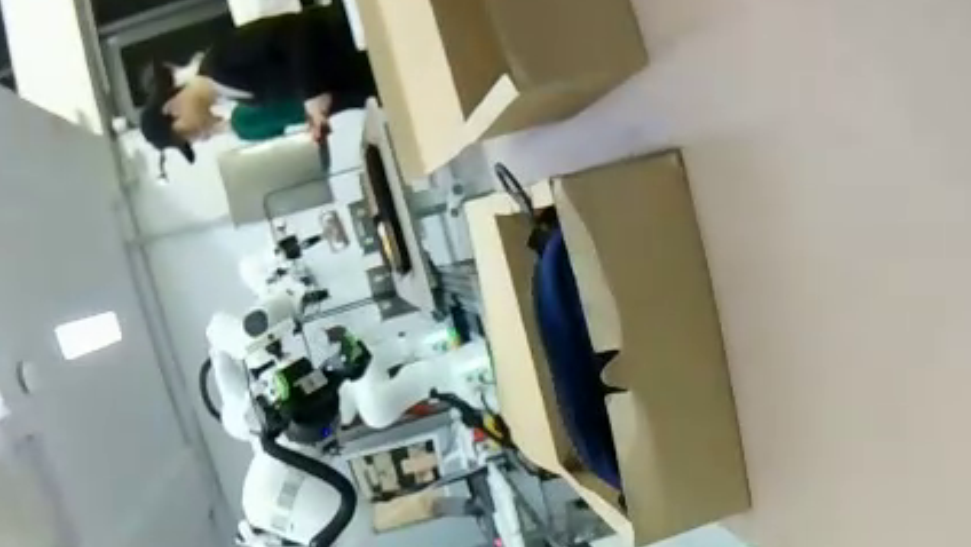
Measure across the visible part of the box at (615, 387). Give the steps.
Physical span ≈ 23.2 cm
Endpoints: (569, 177), (649, 542)
Span in the image = √((649 - 569)² + (542 - 177)²) = 374 px
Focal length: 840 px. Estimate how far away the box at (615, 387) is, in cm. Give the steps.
Distance from the camera = focal length · physical span / span in the image = 840 · 23.2 / 374 = 52.1 cm
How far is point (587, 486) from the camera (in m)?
0.627
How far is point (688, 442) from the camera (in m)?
0.505
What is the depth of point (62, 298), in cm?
428.8
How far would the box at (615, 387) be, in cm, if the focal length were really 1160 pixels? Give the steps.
Distance from the camera = focal length · physical span / span in the image = 1160 · 23.2 / 374 = 72.0 cm
